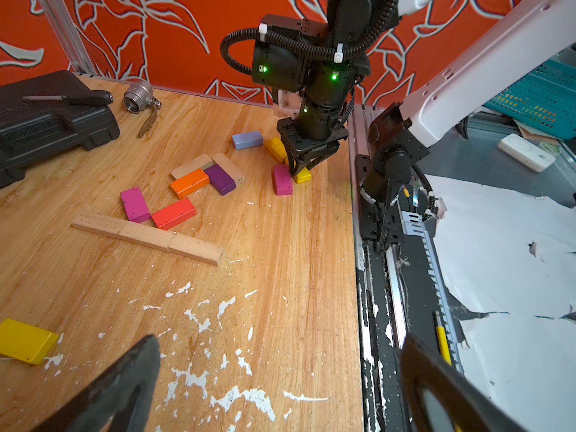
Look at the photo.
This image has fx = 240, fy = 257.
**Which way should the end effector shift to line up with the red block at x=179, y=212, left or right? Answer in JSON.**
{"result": "left"}

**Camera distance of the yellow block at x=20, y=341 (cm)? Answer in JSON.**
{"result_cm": 26.6}

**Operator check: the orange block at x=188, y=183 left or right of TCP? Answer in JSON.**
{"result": "left"}

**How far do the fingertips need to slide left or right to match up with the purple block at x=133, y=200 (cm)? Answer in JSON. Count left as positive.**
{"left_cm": 23.7}

